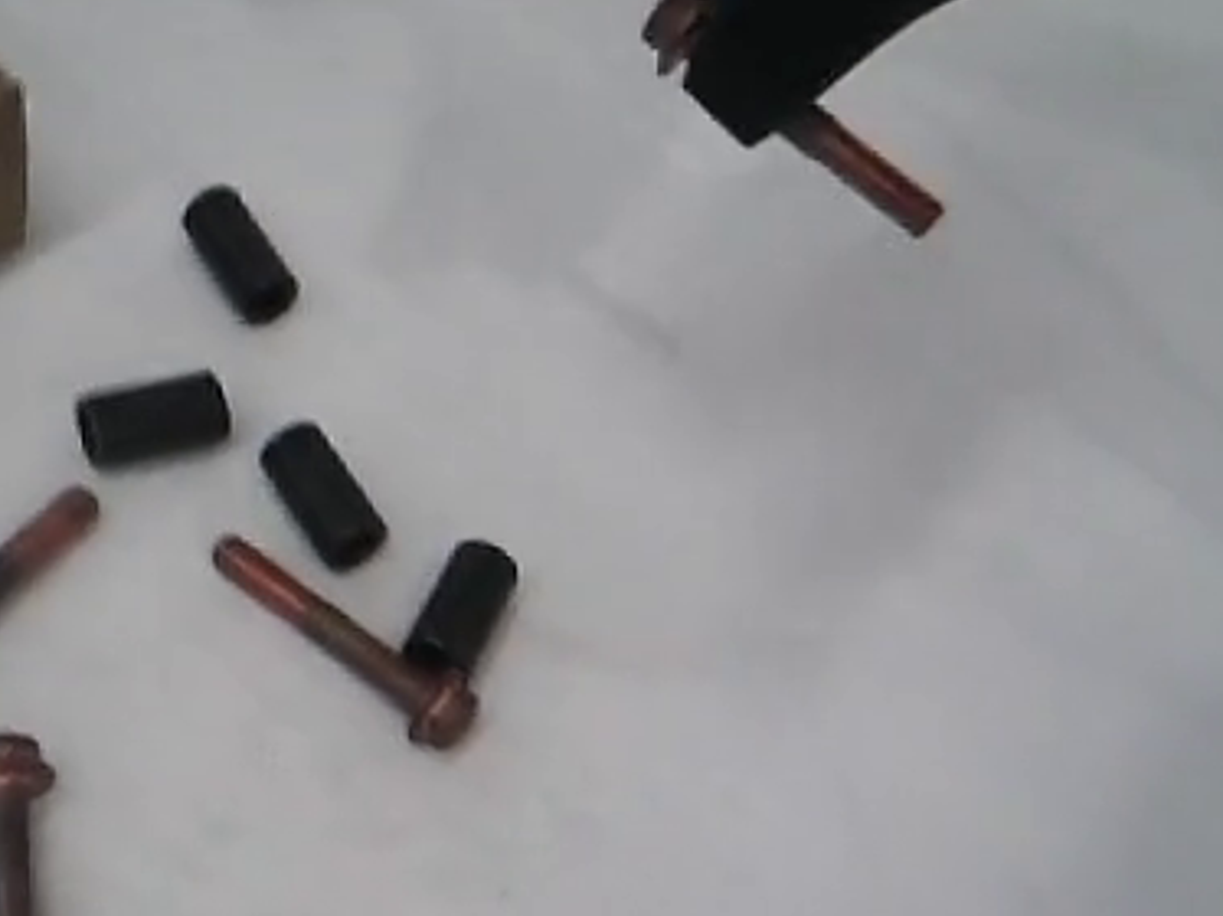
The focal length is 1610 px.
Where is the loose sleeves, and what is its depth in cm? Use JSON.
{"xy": [322, 498], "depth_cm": 39.6}
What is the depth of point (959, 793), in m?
0.407
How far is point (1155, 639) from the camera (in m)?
0.448
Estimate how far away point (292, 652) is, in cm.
38.9
